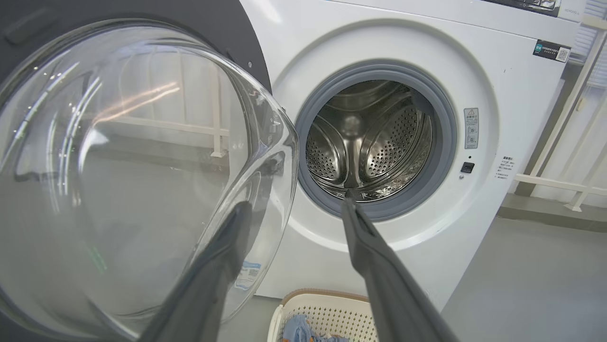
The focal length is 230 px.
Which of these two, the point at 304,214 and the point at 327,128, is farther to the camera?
the point at 327,128

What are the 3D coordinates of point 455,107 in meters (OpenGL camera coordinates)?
(0.273, 0.103, -0.419)

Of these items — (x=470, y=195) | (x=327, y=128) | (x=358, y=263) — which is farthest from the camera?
(x=327, y=128)

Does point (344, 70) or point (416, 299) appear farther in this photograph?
point (344, 70)

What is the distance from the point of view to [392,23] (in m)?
0.37

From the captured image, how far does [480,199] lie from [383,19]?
38.5 cm

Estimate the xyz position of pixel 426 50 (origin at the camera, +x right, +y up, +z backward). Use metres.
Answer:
(0.202, 0.188, -0.383)

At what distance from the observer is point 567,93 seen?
1.04 m

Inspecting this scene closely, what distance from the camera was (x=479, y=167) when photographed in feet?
1.50

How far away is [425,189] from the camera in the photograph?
48.7cm

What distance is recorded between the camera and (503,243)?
0.98m

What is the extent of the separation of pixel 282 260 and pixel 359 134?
426 millimetres

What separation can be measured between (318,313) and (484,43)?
0.61m

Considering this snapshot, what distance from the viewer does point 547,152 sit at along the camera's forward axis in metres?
1.16

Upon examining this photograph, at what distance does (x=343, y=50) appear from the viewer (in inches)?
15.45

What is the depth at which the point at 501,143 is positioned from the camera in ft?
1.38

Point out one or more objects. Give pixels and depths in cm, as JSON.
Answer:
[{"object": "cream basket", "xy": [331, 308], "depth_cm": 53.3}, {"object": "white washing machine", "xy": [497, 95], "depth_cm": 39.2}]

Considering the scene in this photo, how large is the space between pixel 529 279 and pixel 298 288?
0.84 m
